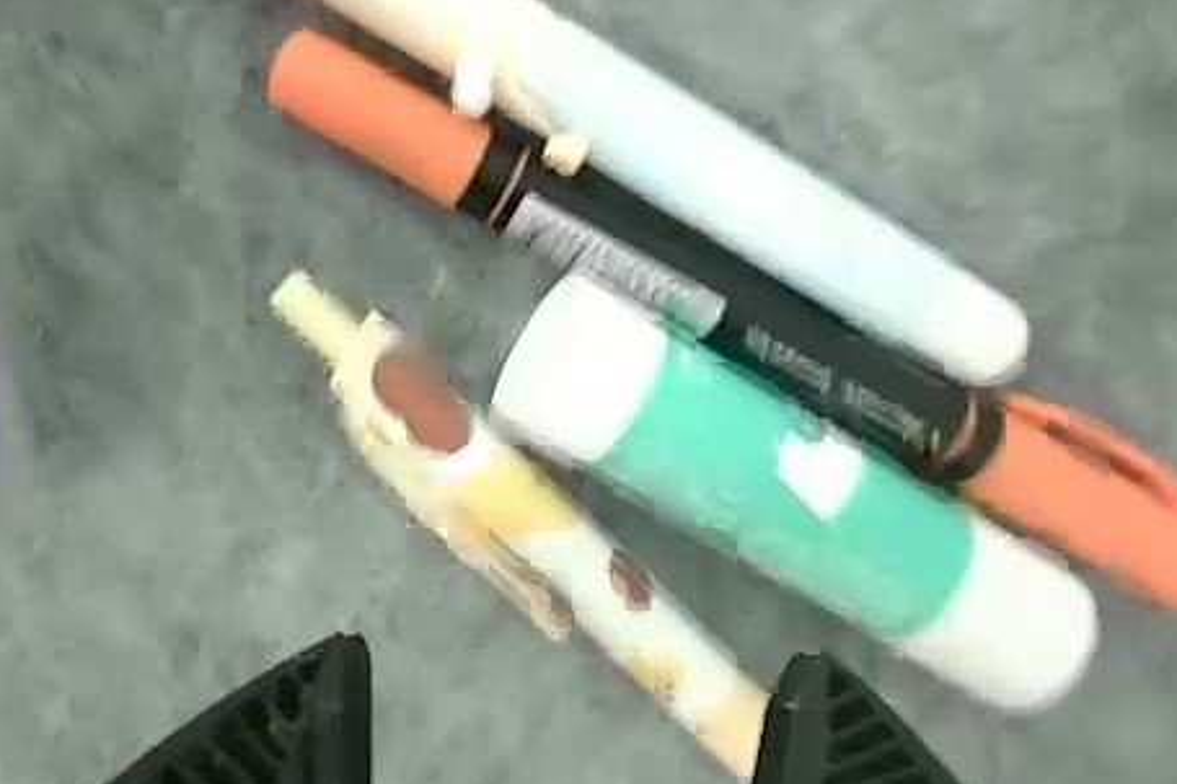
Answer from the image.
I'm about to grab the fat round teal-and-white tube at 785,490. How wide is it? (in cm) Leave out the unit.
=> 2
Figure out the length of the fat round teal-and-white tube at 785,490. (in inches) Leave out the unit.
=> 3
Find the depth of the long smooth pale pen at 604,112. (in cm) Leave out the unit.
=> 14
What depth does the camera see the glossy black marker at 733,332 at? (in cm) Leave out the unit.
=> 15
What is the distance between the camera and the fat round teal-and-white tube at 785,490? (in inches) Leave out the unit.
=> 6
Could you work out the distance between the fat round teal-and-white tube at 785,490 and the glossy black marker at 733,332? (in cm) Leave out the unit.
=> 2
